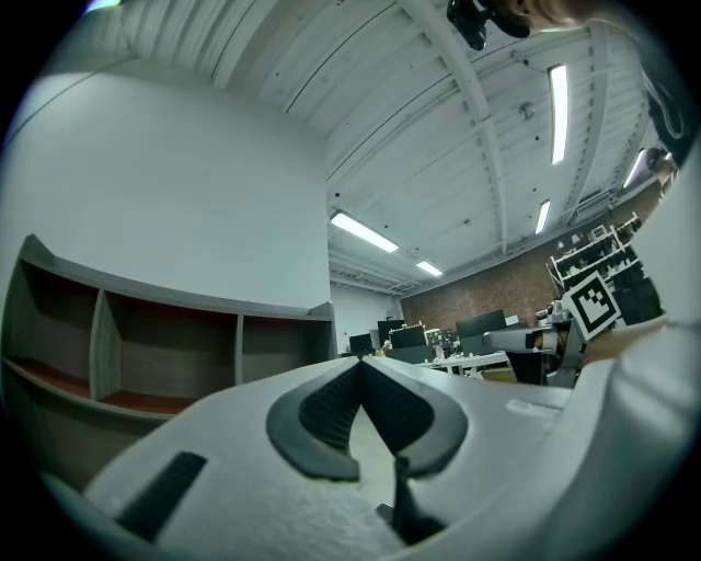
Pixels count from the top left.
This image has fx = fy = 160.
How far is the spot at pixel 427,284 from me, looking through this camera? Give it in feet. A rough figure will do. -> 16
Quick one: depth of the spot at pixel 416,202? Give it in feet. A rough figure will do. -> 7
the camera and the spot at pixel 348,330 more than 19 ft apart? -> no
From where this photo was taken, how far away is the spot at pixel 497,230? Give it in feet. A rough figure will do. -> 10
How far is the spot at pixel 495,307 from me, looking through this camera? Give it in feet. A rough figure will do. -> 12
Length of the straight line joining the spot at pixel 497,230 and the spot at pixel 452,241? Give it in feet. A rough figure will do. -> 4
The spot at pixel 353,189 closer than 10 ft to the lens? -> yes
